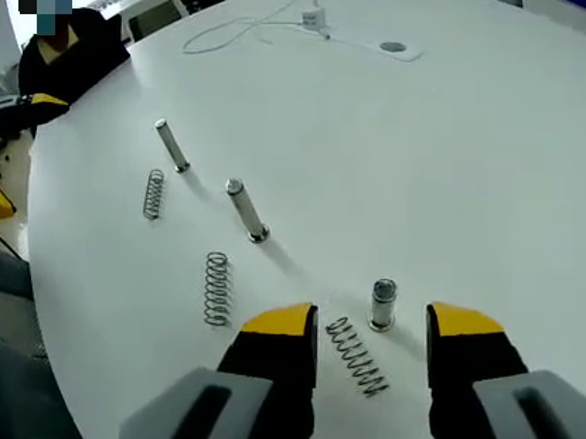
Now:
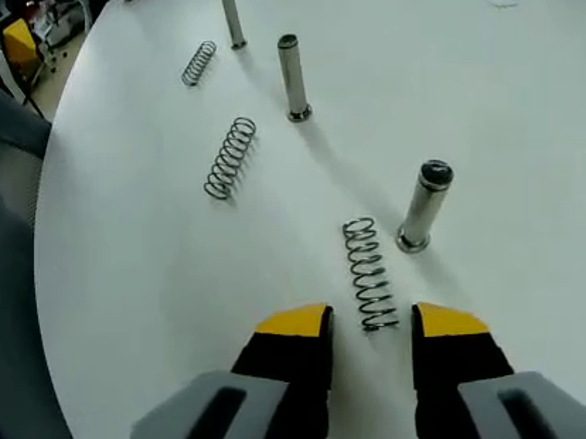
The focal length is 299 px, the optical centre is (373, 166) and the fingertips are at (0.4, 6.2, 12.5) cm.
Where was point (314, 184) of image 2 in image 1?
[291, 296]
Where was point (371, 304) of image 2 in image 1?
[364, 378]
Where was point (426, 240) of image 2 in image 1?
[392, 320]
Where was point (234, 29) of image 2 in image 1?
[174, 153]
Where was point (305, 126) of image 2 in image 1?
[266, 245]
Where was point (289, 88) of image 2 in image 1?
[244, 218]
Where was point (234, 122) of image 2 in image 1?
[207, 258]
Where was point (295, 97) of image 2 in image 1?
[251, 223]
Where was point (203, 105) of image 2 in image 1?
[170, 237]
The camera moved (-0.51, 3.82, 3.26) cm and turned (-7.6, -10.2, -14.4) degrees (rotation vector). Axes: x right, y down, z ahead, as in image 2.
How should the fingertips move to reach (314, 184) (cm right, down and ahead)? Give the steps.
Match in image 1: (291, 296)
Lens distortion: too large to triangulate
Depth by eye ≈ 16.1 cm
Right of the camera = (x − centre x) × depth ÷ focal length = (314 − 373) × 16.1 ÷ 299 = -3.2 cm
Down from the camera = (y − centre y) × depth ÷ focal length = (184 − 166) × 16.1 ÷ 299 = 1.0 cm
From the fingertips = (right, down, depth) − fingertips = (-3.2, 1.0, 16.1) − (0.4, 6.2, 12.5) = (-3.6, -5.2, 3.6) cm
Between the fingers? no
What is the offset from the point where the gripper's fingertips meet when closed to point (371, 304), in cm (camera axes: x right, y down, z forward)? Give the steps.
Match in image 1: (364, 378)
Lens distortion: too large to triangulate
Depth by eye ≈ 12.4 cm
Right of the camera ≈ -0.1 cm
Down from the camera ≈ 6.2 cm
From the fingertips = (right, down, depth) − fingertips = (-0.1, 6.2, 12.4) − (0.4, 6.2, 12.5) = (-0.5, 0.0, -0.1) cm
Between the fingers? yes
